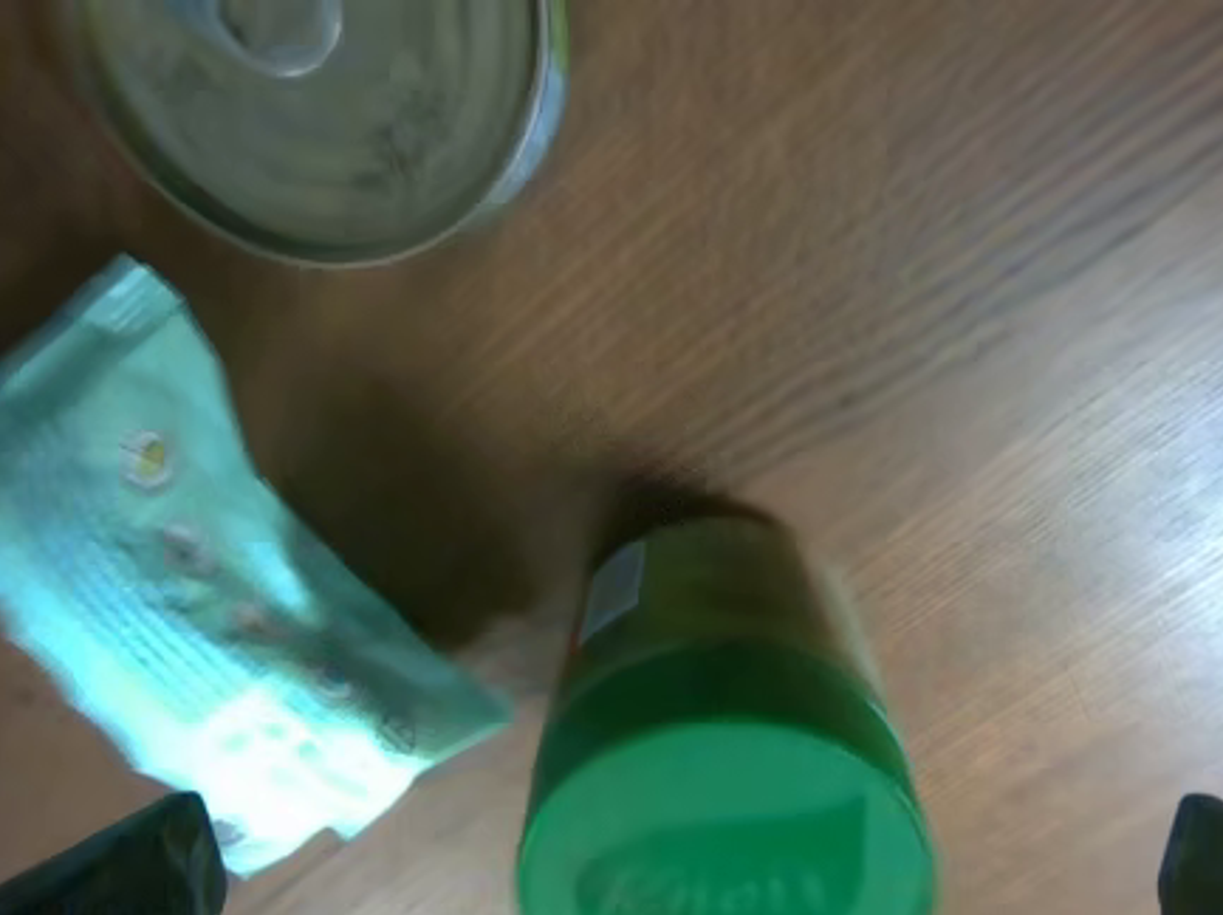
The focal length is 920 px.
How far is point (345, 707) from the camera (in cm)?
18.5
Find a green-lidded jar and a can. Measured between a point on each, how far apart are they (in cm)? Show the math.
Green-lidded jar: at (721, 806), depth ≈ 13.6 cm
Can: at (326, 103), depth ≈ 14.9 cm
Difference across the image ≈ 12.8 cm
Depth difference = 14.9 − 13.6 = 1.3 cm
Straight-line distance = √(difference across the image² + depth difference²) = √(12.8² + 1.3²) = 12.9 cm
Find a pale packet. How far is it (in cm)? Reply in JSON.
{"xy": [173, 577], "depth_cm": 17.1}
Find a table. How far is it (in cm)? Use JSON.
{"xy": [1159, 425], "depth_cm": 20.2}
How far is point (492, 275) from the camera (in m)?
0.189
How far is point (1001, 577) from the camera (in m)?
0.215
